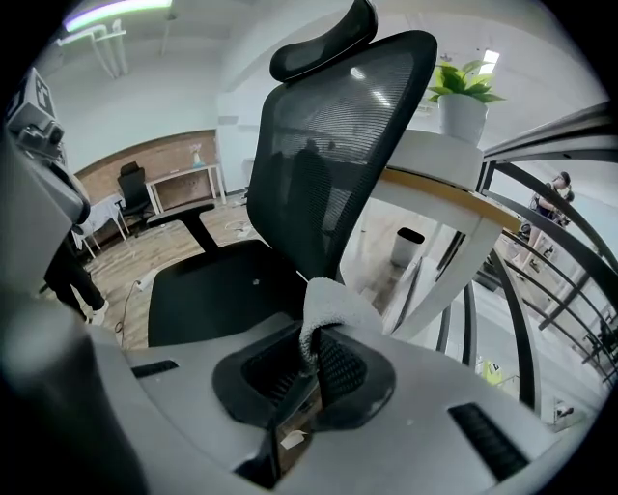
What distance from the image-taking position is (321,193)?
0.240 meters

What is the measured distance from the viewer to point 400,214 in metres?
2.154

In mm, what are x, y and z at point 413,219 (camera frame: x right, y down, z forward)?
(1618, -482, 2000)

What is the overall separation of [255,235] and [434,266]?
1.717m

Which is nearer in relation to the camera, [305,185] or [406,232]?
[305,185]

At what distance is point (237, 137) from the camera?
237.2cm

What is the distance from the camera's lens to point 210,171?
2.397 m

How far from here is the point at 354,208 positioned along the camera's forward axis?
0.639ft

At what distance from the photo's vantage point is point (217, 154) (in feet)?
7.657

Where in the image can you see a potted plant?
(463, 106)

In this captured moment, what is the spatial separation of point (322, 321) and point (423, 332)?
2.812ft

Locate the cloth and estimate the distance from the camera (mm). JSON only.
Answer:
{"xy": [333, 305], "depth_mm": 99}

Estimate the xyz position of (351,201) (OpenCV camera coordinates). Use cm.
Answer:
(5.8, -6.9, 19.6)

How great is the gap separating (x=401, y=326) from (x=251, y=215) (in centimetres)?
66.4

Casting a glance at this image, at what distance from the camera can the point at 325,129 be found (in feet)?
0.709

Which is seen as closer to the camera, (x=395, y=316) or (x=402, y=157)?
(x=402, y=157)

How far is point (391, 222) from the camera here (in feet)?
6.103

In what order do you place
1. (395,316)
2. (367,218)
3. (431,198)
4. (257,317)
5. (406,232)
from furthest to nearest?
(367,218), (406,232), (395,316), (257,317), (431,198)

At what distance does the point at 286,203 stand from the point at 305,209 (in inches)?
2.89
